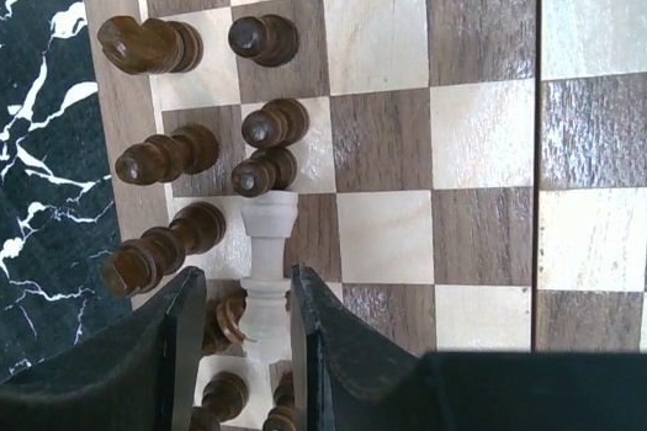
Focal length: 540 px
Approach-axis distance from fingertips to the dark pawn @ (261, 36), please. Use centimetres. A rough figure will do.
4 cm
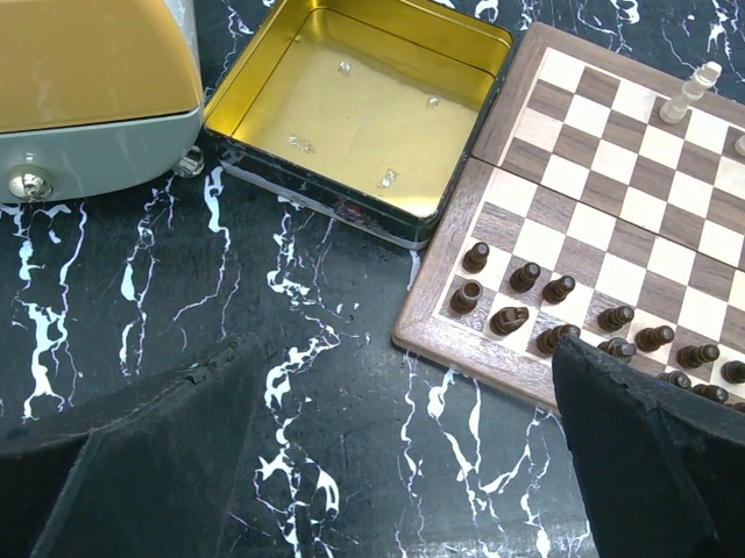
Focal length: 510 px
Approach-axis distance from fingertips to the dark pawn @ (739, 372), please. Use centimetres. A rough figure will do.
8 cm
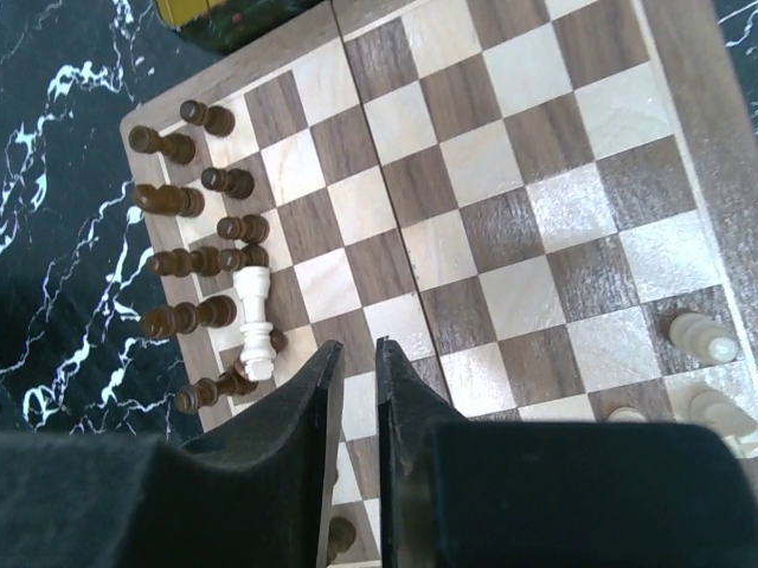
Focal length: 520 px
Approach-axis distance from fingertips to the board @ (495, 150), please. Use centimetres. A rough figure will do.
11 cm
